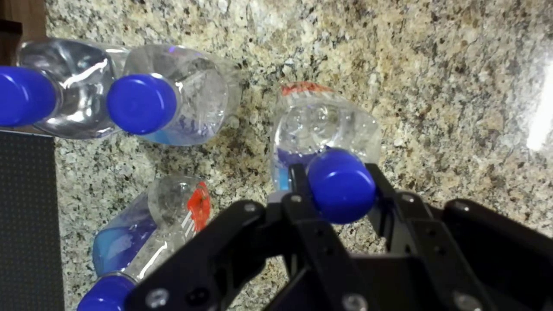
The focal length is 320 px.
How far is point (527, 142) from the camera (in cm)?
34.5
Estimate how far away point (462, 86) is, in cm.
32.9
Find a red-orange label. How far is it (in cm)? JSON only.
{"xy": [198, 202], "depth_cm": 30.7}
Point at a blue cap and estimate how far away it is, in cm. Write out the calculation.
Location: (141, 94)
Edge pixels: (141, 74), (141, 134)
Apparent size = 134 - 74 = 60 px
Physical size ~ 2.9 cm
Depth = focal length * physical size / apparent size = 320 * 2.9 / 60 = 15.5 cm
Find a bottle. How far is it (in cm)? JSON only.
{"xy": [54, 87], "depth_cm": 17.3}
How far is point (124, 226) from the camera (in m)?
0.23
